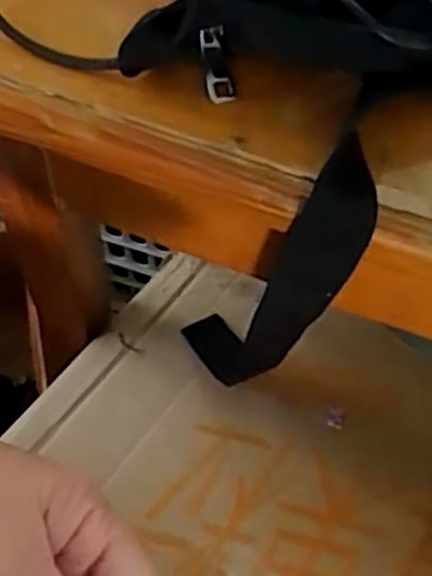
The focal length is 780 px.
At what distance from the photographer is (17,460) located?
308 mm

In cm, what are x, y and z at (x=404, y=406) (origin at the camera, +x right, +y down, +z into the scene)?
(13.5, 8.3, 57.5)

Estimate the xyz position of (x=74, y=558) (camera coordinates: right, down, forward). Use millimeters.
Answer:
(-52, 99, 304)

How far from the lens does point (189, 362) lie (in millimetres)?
580

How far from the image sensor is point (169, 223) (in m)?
0.41

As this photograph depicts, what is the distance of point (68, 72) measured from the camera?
34.1cm

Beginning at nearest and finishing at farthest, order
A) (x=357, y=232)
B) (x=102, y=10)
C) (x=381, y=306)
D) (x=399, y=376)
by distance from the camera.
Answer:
(x=357, y=232) < (x=102, y=10) < (x=381, y=306) < (x=399, y=376)

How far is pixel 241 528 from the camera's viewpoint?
524 mm

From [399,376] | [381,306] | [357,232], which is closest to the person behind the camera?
[357,232]

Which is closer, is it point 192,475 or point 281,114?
point 281,114

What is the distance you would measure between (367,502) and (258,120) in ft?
0.99

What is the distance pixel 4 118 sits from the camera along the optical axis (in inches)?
13.47

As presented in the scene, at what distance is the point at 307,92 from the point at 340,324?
0.28 meters

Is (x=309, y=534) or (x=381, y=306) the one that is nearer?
(x=381, y=306)

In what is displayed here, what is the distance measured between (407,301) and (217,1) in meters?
0.17

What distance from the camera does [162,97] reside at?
1.103 feet

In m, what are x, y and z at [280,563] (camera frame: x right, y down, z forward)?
(0.040, 0.170, 0.514)

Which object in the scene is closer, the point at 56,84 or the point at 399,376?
the point at 56,84

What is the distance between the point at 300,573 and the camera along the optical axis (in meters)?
0.51

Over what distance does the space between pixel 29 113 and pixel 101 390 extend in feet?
0.90

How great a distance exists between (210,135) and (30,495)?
15.7 centimetres

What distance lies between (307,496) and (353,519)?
0.03 metres

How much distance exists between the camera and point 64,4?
0.36 m
